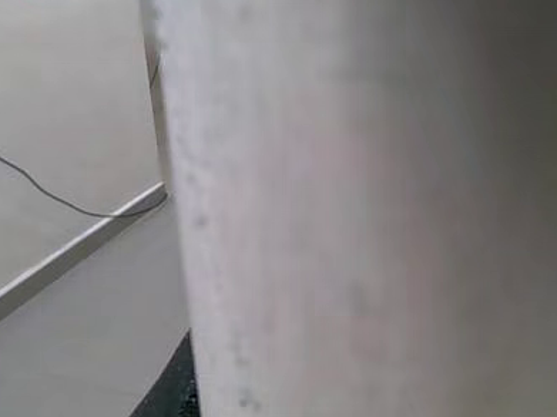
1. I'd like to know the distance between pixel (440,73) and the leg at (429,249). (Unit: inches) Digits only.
0.6
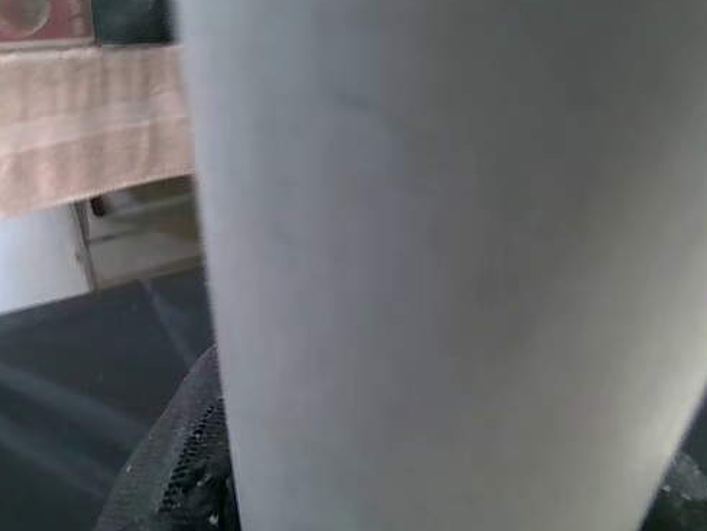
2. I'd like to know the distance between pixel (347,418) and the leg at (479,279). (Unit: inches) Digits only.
0.7
